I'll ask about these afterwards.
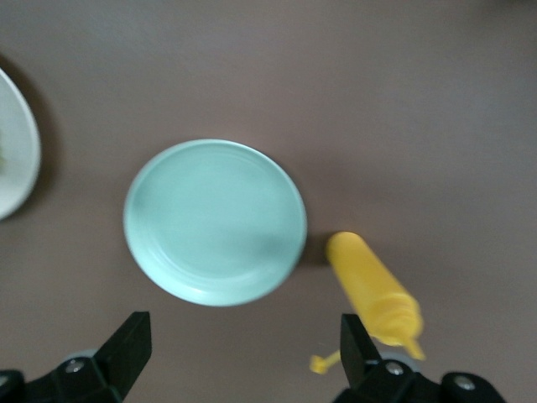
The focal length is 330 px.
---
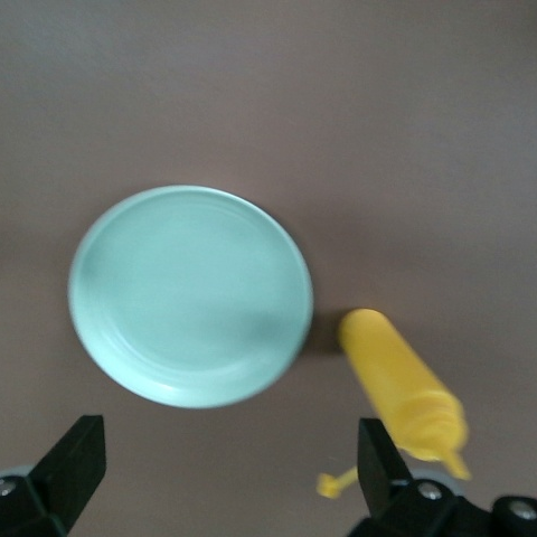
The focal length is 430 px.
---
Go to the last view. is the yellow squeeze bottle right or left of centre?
Right
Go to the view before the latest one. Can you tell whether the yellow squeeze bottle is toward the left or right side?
Right
